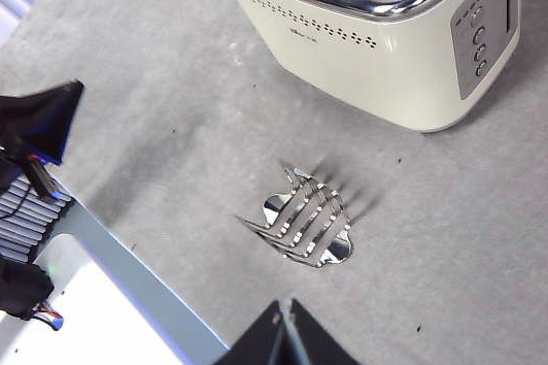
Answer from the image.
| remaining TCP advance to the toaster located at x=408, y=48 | 10 inches. |
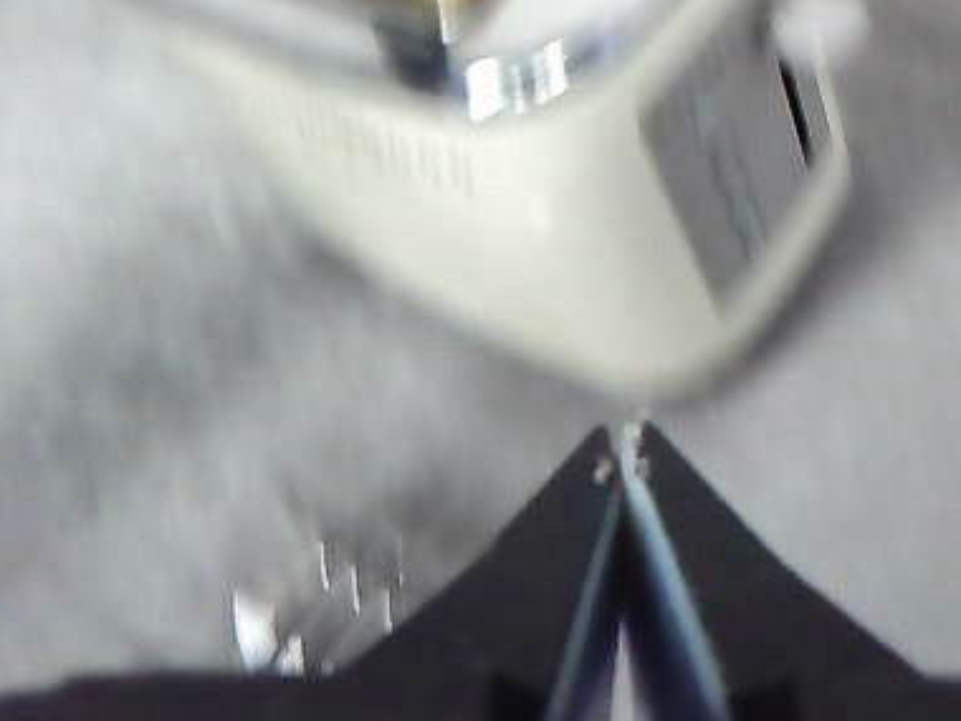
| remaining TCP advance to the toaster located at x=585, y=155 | 8 inches. |
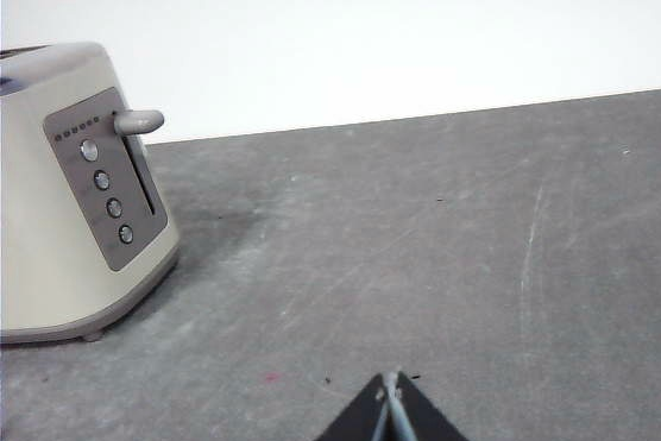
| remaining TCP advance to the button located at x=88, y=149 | 10 inches. |
